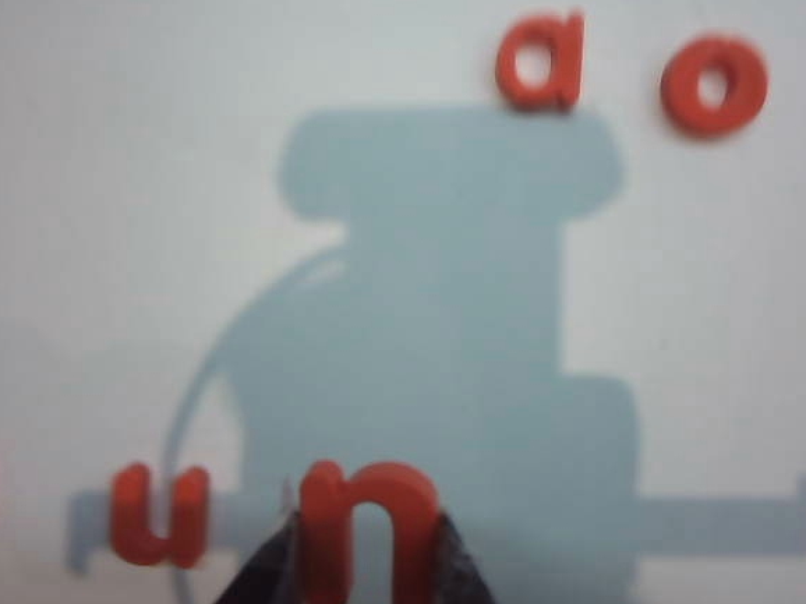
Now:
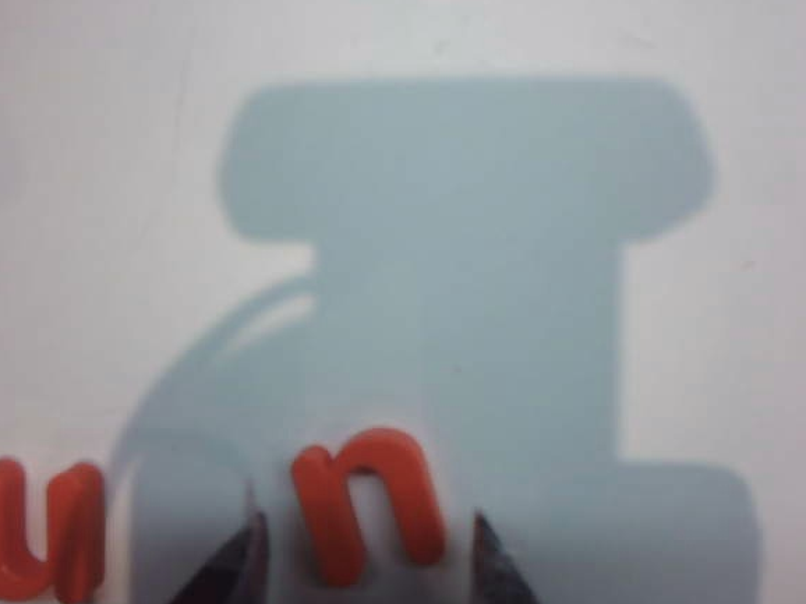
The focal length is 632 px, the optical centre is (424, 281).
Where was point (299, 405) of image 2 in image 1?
[351, 430]
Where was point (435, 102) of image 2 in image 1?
[453, 225]
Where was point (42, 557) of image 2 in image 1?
[163, 535]
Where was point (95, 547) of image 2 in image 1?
[203, 527]
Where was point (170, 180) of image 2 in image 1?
[267, 271]
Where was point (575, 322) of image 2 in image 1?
[544, 379]
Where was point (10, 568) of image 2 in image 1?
[140, 543]
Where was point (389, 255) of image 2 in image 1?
[418, 329]
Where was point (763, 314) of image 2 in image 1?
[670, 378]
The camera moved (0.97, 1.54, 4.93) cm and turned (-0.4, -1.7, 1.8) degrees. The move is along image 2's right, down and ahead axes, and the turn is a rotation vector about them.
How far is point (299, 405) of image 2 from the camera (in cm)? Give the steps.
In image 1: (351, 430)
Lens distortion: small
With the camera's turn undone = (351, 430) rotated by (0.4, 1.7, -1.8) degrees = (375, 427)
Disparity in x = 375 − 299 = 76 px
Pixels from centre = 375 − 424 = -49 px
Depth = (focal length × move right − pixels from centre × move ahead) / disparity = (632 × 0.97 − (-49) × 4.93) / 76 = (613.04 − (-241.57)) / 76 = 854.61 / 76 = 11.2 cm
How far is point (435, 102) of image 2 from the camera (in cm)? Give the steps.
In image 1: (453, 225)
Lens distortion: small
With the camera's turn undone = (453, 225) rotated by (0.4, 1.7, -1.8) degrees = (470, 219)
Disparity in y = 219 − 102 = 117 px
Pixels from centre = 219 − 281 = -62 px
Depth = (focal length × move down − pixels from centre × move ahead) / disparity = (632 × 1.54 − (-62) × 4.93) / 117 = (973.28 − (-305.66)) / 117 = 1278.94 / 117 = 10.9 cm
